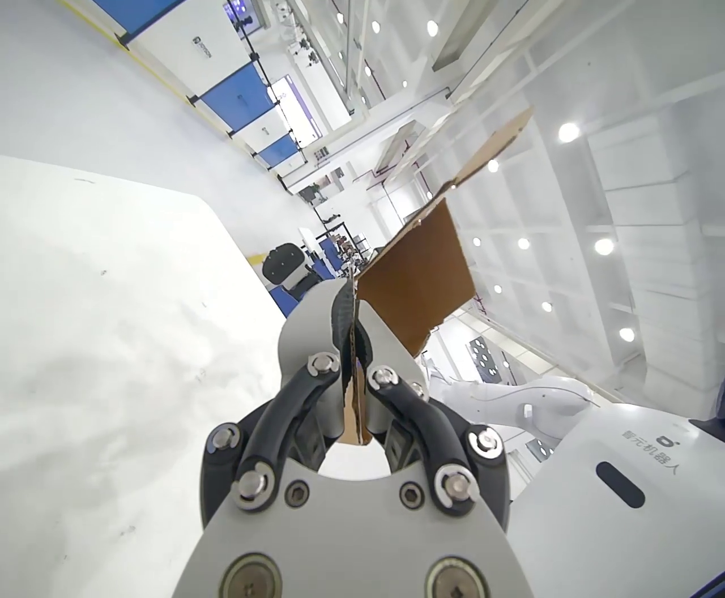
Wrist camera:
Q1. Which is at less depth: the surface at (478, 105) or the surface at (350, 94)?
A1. the surface at (350, 94)

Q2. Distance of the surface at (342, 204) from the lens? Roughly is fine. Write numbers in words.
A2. nine hundred eighteen centimetres

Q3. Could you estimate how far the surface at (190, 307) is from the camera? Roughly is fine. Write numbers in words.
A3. forty-one centimetres

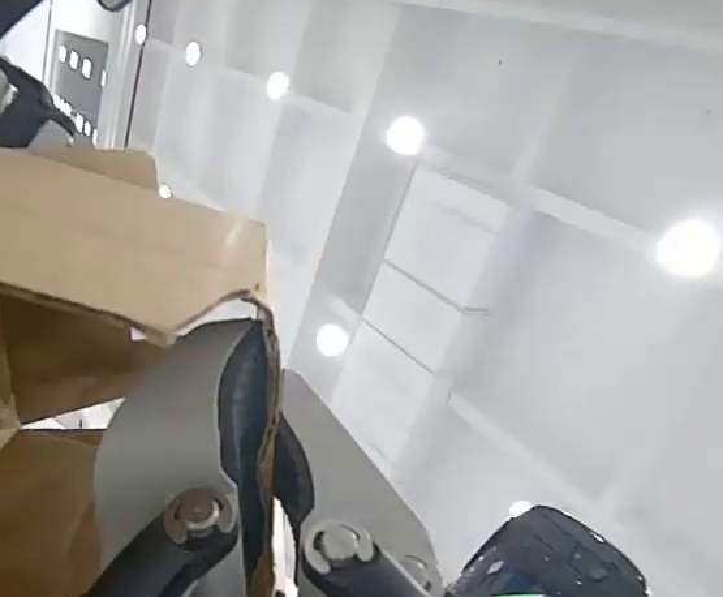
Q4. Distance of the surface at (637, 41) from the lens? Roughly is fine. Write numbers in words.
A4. seven hundred ninety-one centimetres

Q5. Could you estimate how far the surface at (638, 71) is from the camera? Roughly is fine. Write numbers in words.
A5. seven hundred ninety-one centimetres

